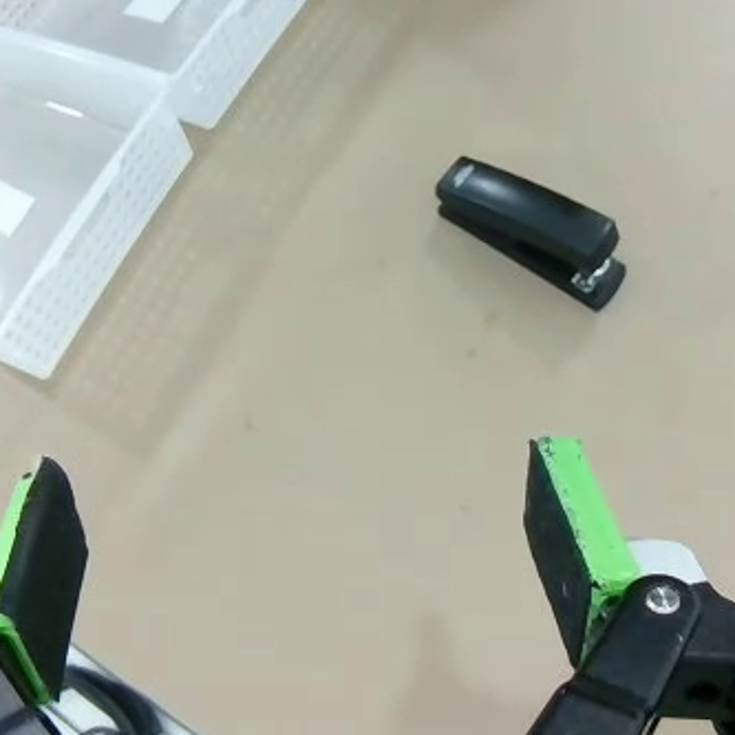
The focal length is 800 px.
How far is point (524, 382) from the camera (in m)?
0.44
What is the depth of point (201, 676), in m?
0.40
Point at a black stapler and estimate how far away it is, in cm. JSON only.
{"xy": [548, 232], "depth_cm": 42.2}
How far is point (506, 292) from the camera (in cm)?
46.7
